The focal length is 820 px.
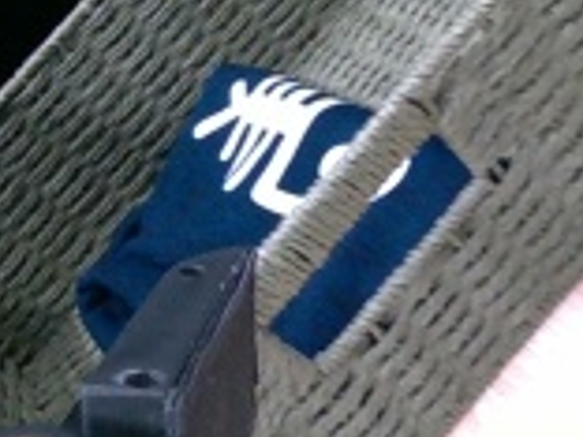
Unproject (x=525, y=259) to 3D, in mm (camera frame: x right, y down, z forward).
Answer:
(84, 15, 284)

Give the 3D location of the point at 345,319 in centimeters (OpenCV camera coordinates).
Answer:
(2.1, 3.8, 30.4)

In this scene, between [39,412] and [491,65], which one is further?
[39,412]

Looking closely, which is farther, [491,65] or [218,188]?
[218,188]

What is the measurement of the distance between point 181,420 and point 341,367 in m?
0.198

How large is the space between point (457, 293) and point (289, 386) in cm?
6.7

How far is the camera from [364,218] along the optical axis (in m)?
0.320

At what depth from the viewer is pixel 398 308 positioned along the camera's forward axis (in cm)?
26.5

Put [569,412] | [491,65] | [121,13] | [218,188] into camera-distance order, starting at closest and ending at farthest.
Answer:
[491,65] → [569,412] → [218,188] → [121,13]

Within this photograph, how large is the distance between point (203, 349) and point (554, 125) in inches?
8.55

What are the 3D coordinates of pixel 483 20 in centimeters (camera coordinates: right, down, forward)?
(5.8, -5.9, 23.9)

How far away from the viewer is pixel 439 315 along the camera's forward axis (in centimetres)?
27.6

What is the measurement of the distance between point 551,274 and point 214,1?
0.263m

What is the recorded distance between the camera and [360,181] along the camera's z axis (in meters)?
0.238

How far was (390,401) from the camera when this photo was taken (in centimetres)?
28.0

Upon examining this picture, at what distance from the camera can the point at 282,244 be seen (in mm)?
235

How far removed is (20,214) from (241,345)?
0.398m

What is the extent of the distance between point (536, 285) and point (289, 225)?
10.9cm

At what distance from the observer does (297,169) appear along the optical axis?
356 millimetres

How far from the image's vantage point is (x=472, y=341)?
289 mm

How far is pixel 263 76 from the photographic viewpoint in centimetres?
42.2

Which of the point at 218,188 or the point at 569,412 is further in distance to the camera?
the point at 218,188

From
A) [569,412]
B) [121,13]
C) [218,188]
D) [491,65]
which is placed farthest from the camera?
[121,13]
